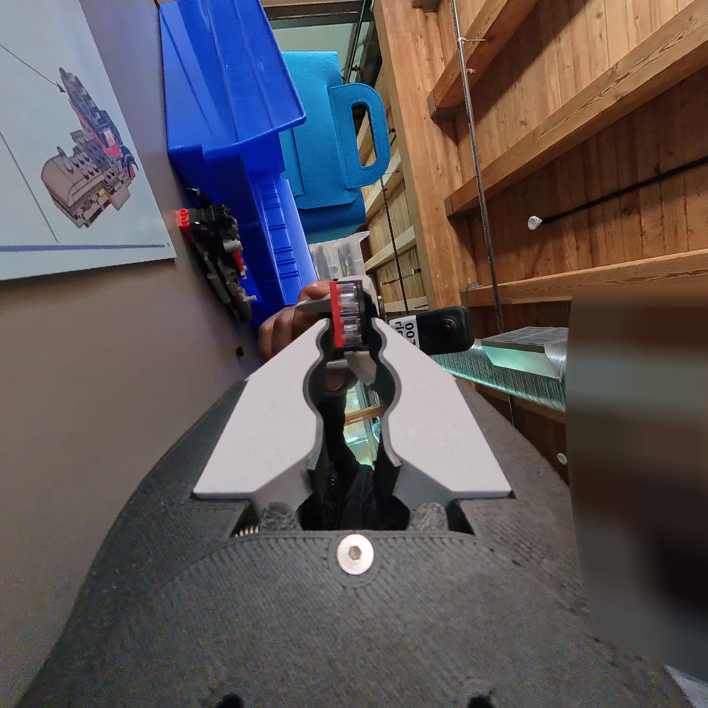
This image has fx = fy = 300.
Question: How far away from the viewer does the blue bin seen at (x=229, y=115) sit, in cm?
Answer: 22.2 centimetres

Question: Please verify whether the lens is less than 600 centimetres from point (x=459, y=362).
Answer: Yes

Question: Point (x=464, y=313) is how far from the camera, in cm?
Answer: 28.2 centimetres

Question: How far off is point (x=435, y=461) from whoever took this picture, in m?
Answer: 0.070 metres

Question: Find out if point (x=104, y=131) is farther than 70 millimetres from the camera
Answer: Yes

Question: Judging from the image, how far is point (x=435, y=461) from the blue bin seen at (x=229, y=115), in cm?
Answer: 27.8 centimetres

